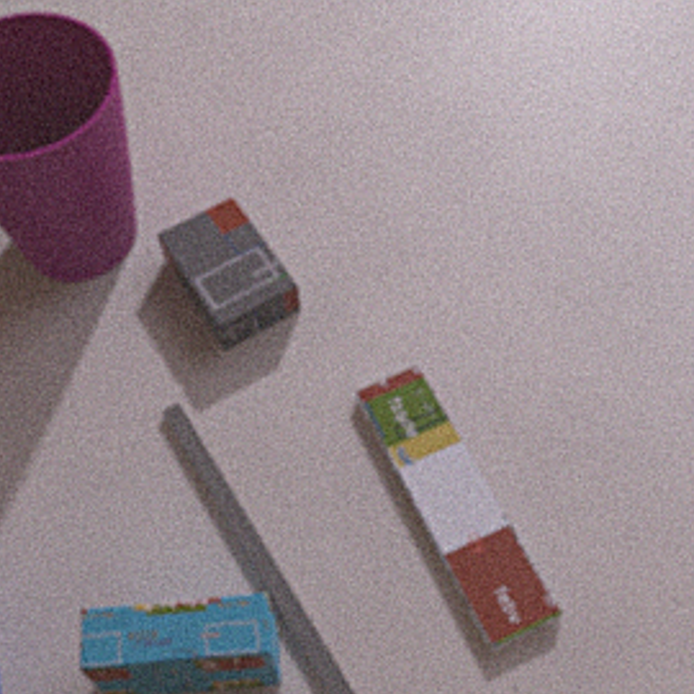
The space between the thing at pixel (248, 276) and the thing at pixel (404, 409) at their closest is 5.9 cm.
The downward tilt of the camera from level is 60°.
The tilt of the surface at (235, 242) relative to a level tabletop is 0°.
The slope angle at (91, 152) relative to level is 85°.
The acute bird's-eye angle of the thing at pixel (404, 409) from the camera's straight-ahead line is 23°.
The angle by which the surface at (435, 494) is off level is 0°.
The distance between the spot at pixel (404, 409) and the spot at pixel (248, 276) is 10.5 cm.
